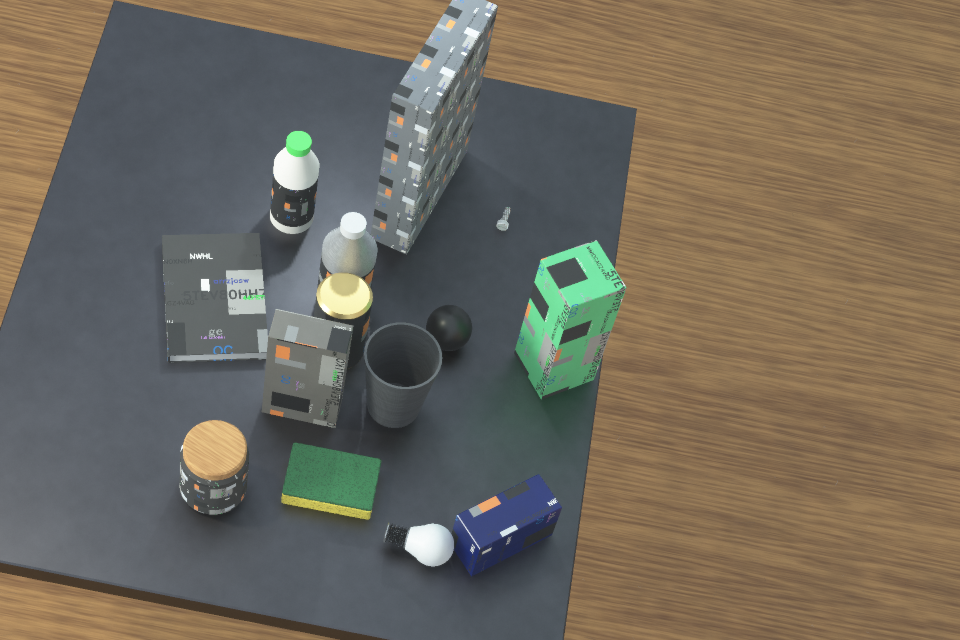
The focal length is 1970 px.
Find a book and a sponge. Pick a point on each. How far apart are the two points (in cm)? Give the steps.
Book: at (214, 297), depth ≈ 240.1 cm
Sponge: at (331, 481), depth ≈ 227.3 cm
Offset in the image plane ≈ 26.3 cm
Depth offset = 240.1 - 227.3 = 12.8 cm
Distance = √(offset in the image plane² + depth offset²) = √(26.3² + 12.8²) = 29.2 cm
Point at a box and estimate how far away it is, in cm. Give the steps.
Pixel: (569, 318)
Opposite edges: (527, 308), (610, 331)
Apparent size = √((610 - 527)² + (331 - 308)²) = 86 px
True size ≈ 10.3 cm
Depth = focal length · true size / apparent size = 1970 · 10.3 / 86 = 235.9 cm
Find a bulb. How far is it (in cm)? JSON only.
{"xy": [423, 542], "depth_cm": 223.0}
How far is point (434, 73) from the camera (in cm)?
229.0
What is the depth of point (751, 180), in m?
3.636
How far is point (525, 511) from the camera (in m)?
2.237
